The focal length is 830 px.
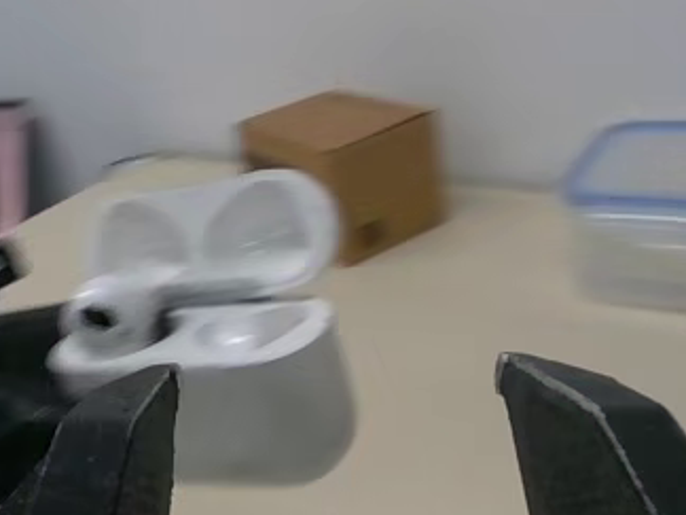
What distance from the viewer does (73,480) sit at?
0.225 ft

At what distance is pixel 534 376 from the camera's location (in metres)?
0.094

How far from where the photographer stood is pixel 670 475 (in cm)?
7.1

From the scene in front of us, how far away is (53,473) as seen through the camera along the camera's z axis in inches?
2.73

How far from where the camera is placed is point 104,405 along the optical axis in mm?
80

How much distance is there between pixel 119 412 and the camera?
78 millimetres
